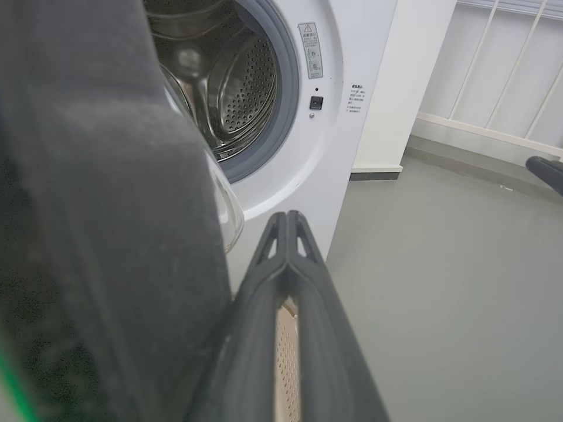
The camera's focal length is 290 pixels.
Now find how far the surface at [263, 16] is from the surface at [531, 78]. A rough figure will do.
=> 1866 mm
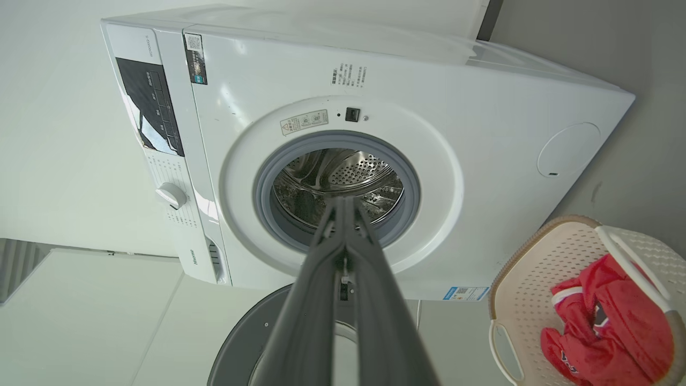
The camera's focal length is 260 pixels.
Now find how far the surface at [420, 23] is from the surface at [84, 136]. A rough figure will do.
=> 1377 mm
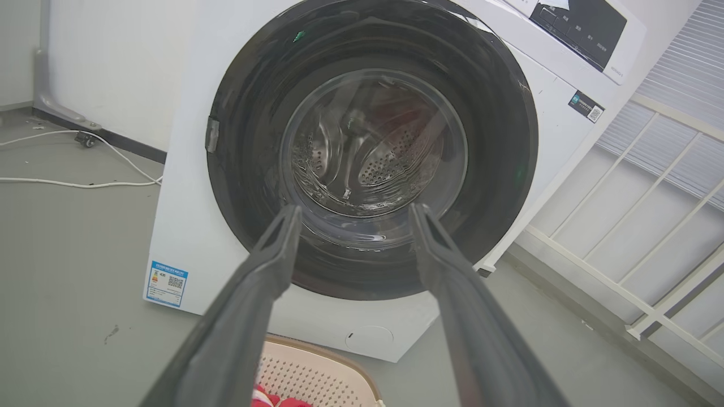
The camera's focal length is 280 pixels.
Now find how far the surface at [587, 372] is from the surface at [292, 365]. A rough figure will do.
=> 1284 mm
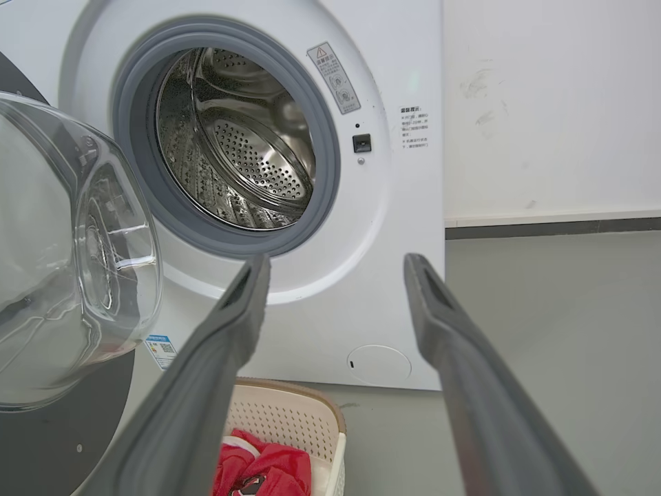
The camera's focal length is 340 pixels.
Now find how far the surface at [416, 199] is from the surface at [329, 195]. A rough figure will do.
=> 120 mm
